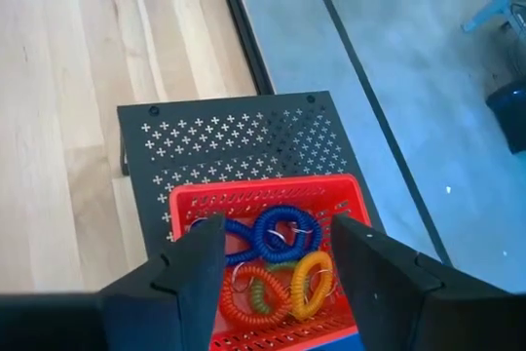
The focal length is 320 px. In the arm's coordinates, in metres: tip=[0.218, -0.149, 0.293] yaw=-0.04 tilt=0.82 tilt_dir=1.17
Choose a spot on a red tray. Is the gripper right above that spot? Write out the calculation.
Red tray: at (264, 199)
Where the gripper would land: (171, 282)
Gap right in the picture ≈ 0.046 m
Gap up in the picture ≈ 0.053 m
Picture right, in the arm's axes = (cos(yaw), sin(yaw)) = (cos(-0.04), sin(-0.04)) = (0.999, -0.040)
Picture up, in the arm's axes = (-sin(yaw), cos(yaw)) = (0.040, 0.999)
Move = gap right · picture right + gap up · picture up = 0.046 · (0.999, -0.040) + 0.053 · (0.040, 0.999) = (0.048, 0.051) m
Goal = tip + move = (0.218, -0.149) + (0.048, 0.051) = (0.266, -0.098) m
Distance to move = √(0.048² + 0.051²) = 0.070 m
Lined up (within 0.02 m)? 0.070 ≥ 0.02, so no
